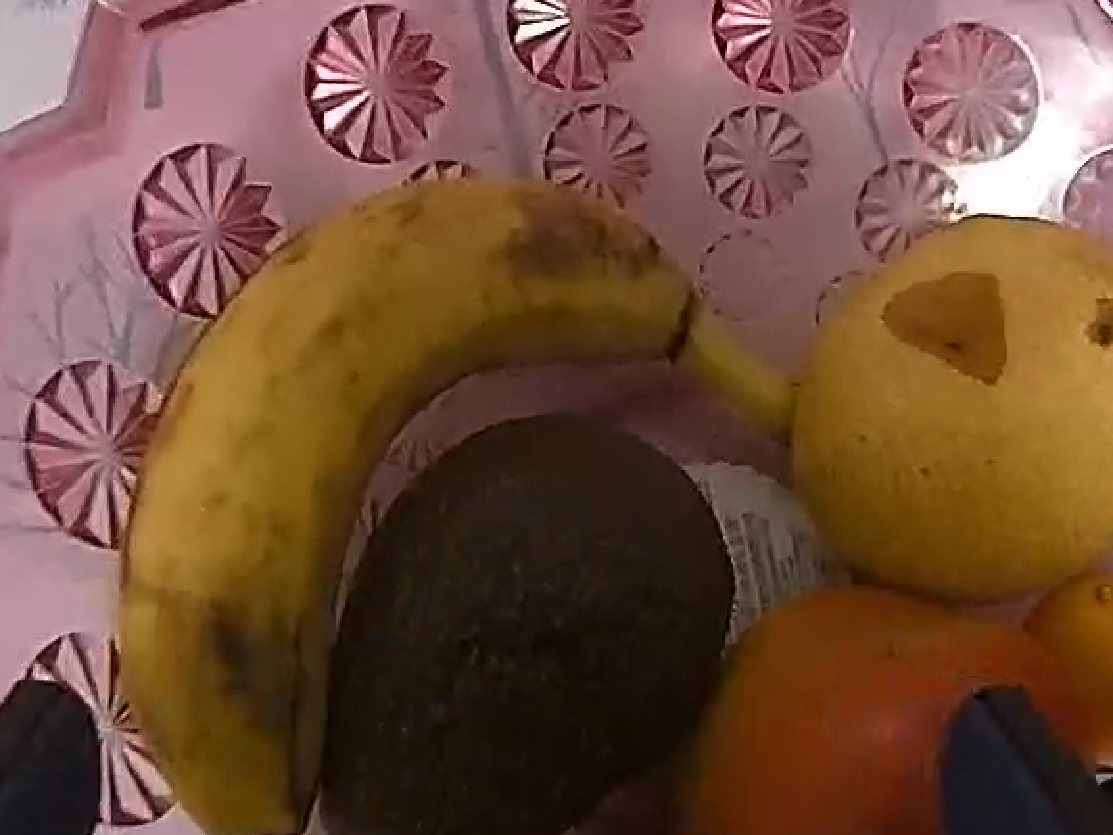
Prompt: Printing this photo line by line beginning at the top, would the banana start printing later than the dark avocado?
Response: no

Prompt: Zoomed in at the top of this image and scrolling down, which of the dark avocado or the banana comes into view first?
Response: the banana

